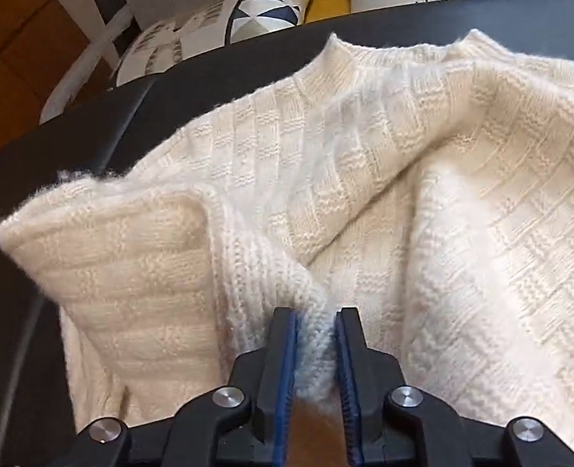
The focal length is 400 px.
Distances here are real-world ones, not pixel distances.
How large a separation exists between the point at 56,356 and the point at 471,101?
37.0 centimetres

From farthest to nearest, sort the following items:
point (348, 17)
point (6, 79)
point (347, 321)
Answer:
1. point (6, 79)
2. point (348, 17)
3. point (347, 321)

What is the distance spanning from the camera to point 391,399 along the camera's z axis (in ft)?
0.267

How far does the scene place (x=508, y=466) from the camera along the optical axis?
0.063 metres

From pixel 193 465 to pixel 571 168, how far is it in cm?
20.1

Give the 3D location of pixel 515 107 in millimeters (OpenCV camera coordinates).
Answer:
(119, -65, 177)

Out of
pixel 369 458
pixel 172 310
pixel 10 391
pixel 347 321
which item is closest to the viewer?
pixel 369 458

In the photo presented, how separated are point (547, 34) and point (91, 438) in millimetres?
396

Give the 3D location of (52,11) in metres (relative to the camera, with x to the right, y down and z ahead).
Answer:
(-0.959, -0.861, 1.216)

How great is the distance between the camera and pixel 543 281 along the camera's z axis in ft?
0.494

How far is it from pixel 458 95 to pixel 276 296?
14.2cm

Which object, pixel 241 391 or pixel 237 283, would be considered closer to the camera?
pixel 241 391

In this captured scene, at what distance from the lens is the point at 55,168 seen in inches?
20.16

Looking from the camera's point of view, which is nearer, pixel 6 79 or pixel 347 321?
pixel 347 321

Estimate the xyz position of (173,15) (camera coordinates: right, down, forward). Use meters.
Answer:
(-0.329, -0.601, 0.967)

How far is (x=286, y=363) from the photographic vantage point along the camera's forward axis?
3.95 inches

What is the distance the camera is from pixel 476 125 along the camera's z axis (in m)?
0.192

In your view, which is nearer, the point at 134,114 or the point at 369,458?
the point at 369,458

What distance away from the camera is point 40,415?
27.2 cm

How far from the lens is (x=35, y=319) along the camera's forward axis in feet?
1.123

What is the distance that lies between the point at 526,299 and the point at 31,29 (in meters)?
1.665

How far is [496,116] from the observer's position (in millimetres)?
185

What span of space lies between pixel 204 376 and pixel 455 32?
341mm
